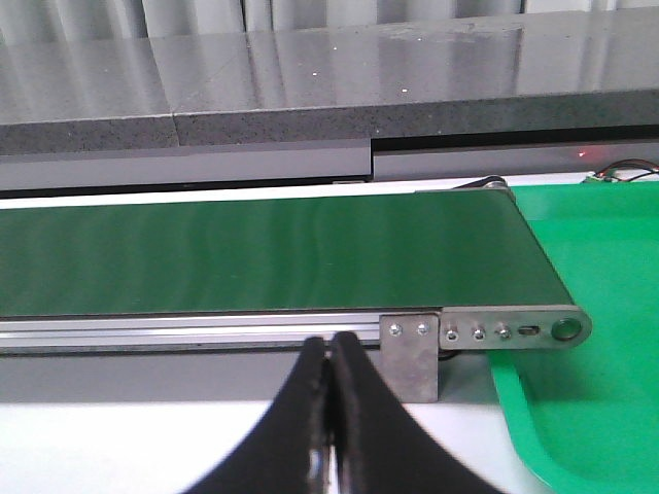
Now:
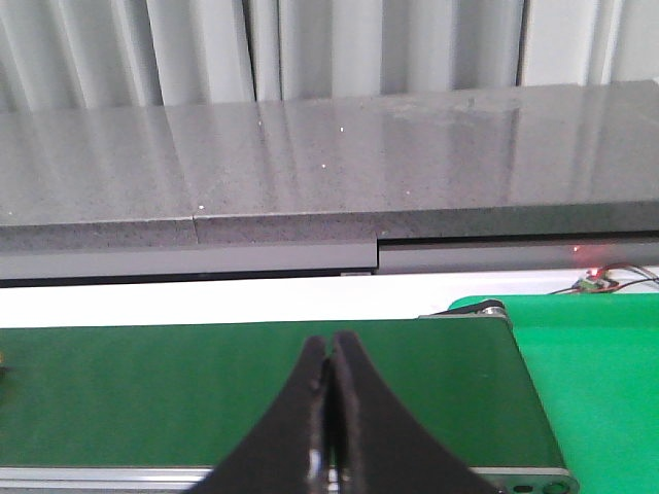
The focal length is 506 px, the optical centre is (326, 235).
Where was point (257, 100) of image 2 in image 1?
[247, 30]
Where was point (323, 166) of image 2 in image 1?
[314, 74]
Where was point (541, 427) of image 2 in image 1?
[549, 275]
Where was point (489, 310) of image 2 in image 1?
[491, 184]
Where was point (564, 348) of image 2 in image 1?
[571, 235]
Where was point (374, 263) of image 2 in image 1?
[368, 171]
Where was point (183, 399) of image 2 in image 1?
[156, 264]
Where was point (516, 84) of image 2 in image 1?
[519, 13]
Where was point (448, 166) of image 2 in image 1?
[447, 70]
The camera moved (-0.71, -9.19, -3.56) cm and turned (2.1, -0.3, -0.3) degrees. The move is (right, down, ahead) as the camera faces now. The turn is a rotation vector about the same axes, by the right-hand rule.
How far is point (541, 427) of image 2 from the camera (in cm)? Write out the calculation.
In image 1: (549, 275)
Lens distortion: small
Corrected for the turn = (549, 275) rotated by (-2.1, 0.3, 0.3) degrees = (553, 295)
Parallax in y = 295 - 427 = -132 px
Pixels from centre = 295 - 235 = 60 px
Depth = (focal length × move down - pixels from centre × move ahead) / parallax = (506 × (-9.19) - 60 × (-3.56)) / (-132) = (-4650.14 - (-213.6)) / (-132) = -4436.54 / (-132) = 33.6 cm
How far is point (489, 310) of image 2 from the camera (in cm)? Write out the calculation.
In image 1: (491, 184)
Lens distortion: small
Corrected for the turn = (491, 184) rotated by (-2.1, 0.3, 0.3) degrees = (494, 203)
Parallax in y = 203 - 310 = -107 px
Pixels from centre = 203 - 235 = -32 px
Depth = (focal length × move down - pixels from centre × move ahead) / parallax = (506 × (-9.19) - (-32) × (-3.56)) / (-107) = (-4650.14 - 113.92) / (-107) = -4764.06 / (-107) = 44.5 cm
